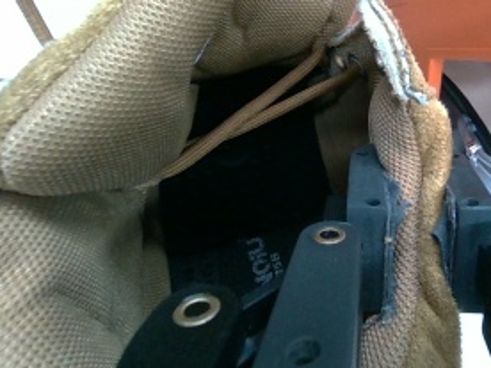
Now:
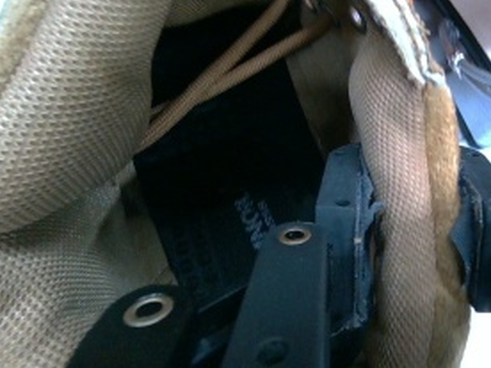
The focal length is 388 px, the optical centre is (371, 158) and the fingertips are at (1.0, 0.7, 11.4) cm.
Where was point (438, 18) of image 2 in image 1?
[457, 115]
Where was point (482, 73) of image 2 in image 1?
out of view
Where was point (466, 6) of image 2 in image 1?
[482, 106]
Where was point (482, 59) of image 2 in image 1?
out of view
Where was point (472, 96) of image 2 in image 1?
[487, 183]
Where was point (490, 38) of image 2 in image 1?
out of view
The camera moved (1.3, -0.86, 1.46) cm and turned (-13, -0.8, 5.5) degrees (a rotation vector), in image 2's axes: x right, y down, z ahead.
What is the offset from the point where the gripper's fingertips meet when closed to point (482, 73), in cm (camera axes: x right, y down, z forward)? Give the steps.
Same point in image 1: out of view, so can't triangulate
Estimated depth ≈ 16.2 cm
Right of the camera = (x - centre x) · depth / focal length = (482 - 371) · 16.2 / 388 = 4.6 cm
Down from the camera = (y - centre y) · depth / focal length = (73 - 158) · 16.2 / 388 = -3.5 cm
Offset = (right, down, depth) - fingertips = (4.6, -3.5, 16.2) - (1.0, 0.7, 11.4) = (3.6, -4.2, 4.8) cm
Would closing now pinch that exact spot? no
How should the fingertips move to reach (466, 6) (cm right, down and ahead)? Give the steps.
Same point in image 1: (482, 106)
Lens distortion: small
Corrected for the turn = (482, 106) rotated by (13, 0.8, -5.5) degrees = (485, 0)
Disparity in x = 485 - 466 = 19 px
Pixels from centre = 485 - 371 = 114 px
Depth = (focal length · move right - pixels from centre · move ahead) / disparity = (388 · 1.3 - 114 · 1.46) / 19 = (504.4 - 166.44) / 19 = 337.96 / 19 = 17.8 cm
Right of the camera = (x - centre x) · depth / focal length = (466 - 371) · 17.8 / 388 = 4.4 cm
Down from the camera = (y - centre y) · depth / focal length = (6 - 158) · 17.8 / 388 = -7.0 cm
Offset = (right, down, depth) - fingertips = (4.4, -7.0, 17.8) - (1.0, 0.7, 11.4) = (3.4, -7.7, 6.4) cm
Would closing now pinch that exact spot? no
